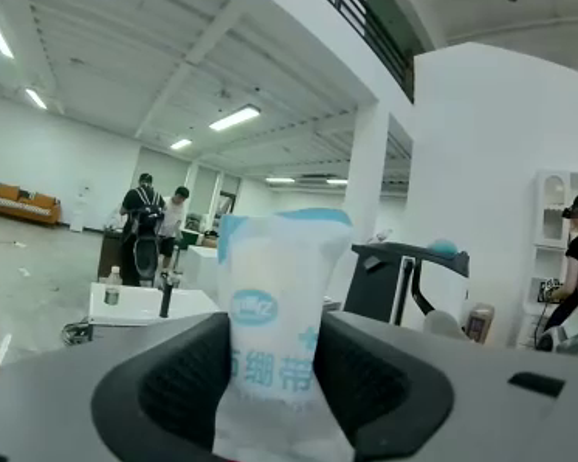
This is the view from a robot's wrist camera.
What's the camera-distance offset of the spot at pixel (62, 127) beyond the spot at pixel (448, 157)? Roughly 1.19 m.
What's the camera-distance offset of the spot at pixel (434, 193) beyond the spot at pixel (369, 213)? Roughly 0.44 m.
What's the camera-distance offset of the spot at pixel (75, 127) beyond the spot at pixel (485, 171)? Roughly 1.70 m.
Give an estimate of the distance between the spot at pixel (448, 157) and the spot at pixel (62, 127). Roughly 7.53 m.
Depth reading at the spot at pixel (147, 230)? Roughly 2.48 m.
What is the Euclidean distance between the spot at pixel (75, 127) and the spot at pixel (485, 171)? Roughly 7.68 m.
